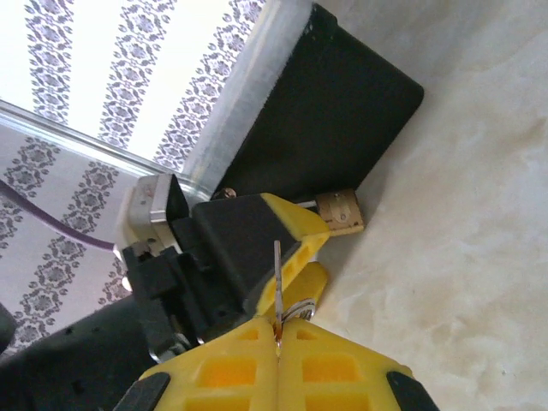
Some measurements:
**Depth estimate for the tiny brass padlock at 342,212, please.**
about 0.210 meters

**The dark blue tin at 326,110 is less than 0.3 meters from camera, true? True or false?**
true

